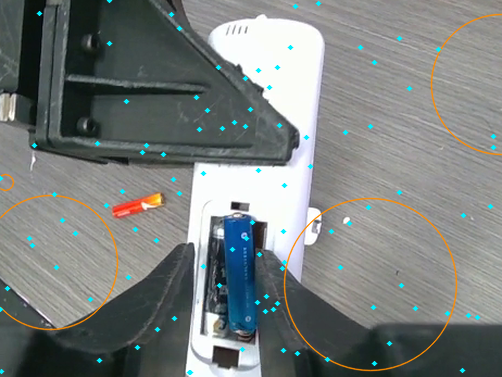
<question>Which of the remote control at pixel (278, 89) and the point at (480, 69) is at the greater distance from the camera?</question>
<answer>The point at (480, 69)</answer>
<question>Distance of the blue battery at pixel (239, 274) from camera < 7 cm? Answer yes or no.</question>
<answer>No</answer>
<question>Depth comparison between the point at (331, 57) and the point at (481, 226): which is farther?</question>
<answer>The point at (331, 57)</answer>
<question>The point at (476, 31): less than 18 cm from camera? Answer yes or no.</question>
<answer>No</answer>
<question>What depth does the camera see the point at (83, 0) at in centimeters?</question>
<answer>14.8 cm</answer>
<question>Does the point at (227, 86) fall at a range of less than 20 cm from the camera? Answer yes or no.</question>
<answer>Yes</answer>
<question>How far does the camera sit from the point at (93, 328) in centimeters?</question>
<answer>7.7 cm</answer>
